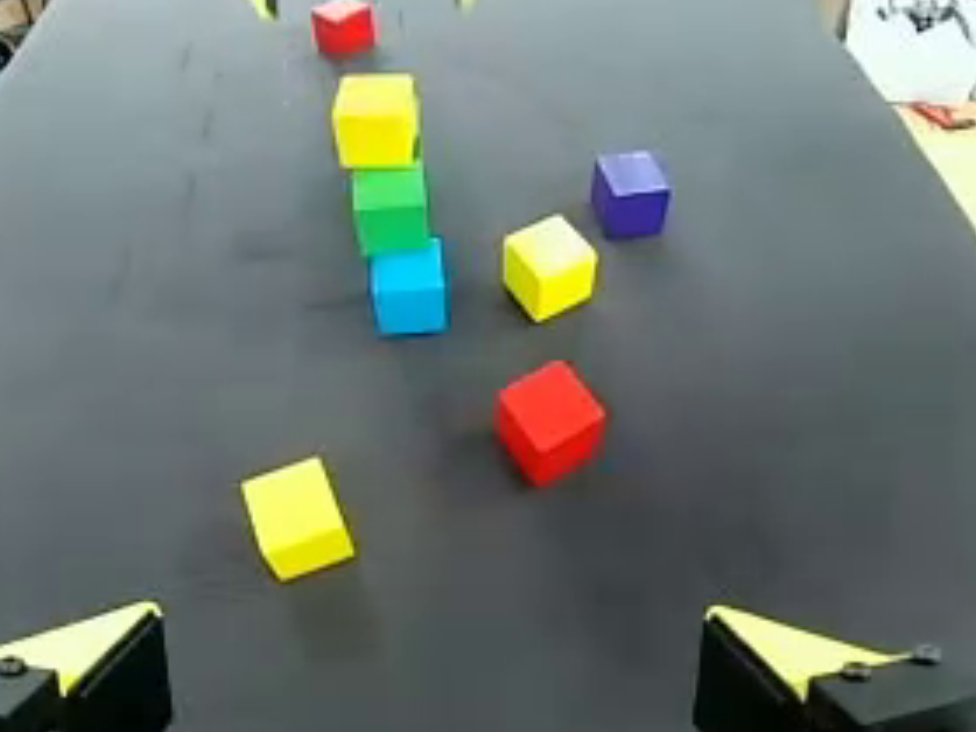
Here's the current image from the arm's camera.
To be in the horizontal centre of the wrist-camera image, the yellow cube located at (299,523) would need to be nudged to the right.
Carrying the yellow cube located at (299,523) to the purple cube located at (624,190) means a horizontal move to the right in the frame.
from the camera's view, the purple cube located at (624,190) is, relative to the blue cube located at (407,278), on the right.
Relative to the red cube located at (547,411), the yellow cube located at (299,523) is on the left in the image.
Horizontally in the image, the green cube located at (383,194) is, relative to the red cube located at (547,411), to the left.
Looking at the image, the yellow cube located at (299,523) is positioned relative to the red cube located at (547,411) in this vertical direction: down.
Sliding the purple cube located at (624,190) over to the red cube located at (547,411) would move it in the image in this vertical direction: down.
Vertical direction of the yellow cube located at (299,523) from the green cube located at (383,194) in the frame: down
